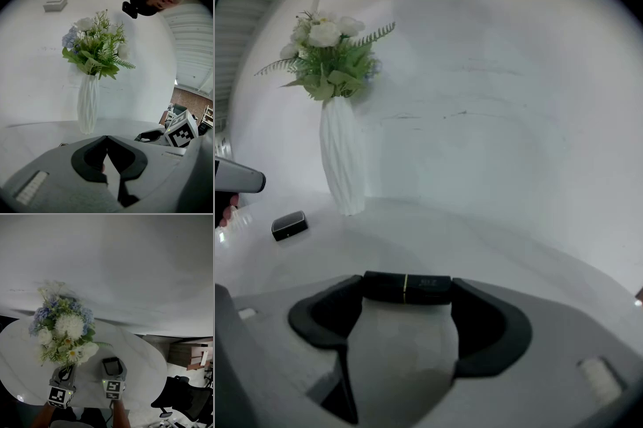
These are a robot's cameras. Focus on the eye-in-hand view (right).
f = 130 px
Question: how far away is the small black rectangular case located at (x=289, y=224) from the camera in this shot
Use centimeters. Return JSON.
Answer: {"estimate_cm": 15}

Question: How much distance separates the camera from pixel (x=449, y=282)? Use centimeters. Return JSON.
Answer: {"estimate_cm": 10}

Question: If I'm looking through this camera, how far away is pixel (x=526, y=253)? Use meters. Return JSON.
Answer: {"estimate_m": 0.17}

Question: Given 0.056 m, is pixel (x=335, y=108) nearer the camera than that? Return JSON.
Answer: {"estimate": false}

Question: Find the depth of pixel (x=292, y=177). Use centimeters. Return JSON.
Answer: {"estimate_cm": 36}

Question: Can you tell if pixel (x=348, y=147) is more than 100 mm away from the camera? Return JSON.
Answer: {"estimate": true}

